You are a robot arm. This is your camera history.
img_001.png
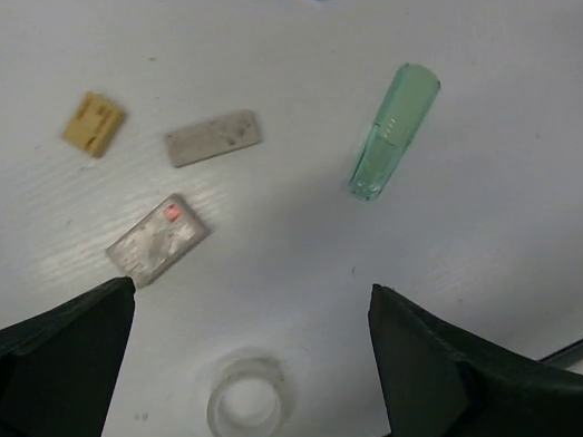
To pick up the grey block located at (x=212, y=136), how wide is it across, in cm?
2.2 centimetres
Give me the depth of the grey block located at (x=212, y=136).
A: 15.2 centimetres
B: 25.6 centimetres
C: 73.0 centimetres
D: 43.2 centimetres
B: 25.6 centimetres
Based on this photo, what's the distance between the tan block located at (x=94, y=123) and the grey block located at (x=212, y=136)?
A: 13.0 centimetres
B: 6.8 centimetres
B: 6.8 centimetres
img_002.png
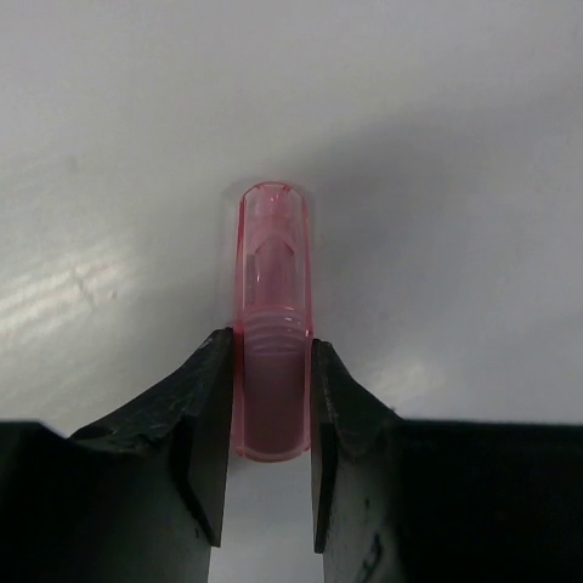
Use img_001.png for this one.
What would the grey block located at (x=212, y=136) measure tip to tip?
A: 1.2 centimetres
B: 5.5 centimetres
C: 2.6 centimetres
B: 5.5 centimetres
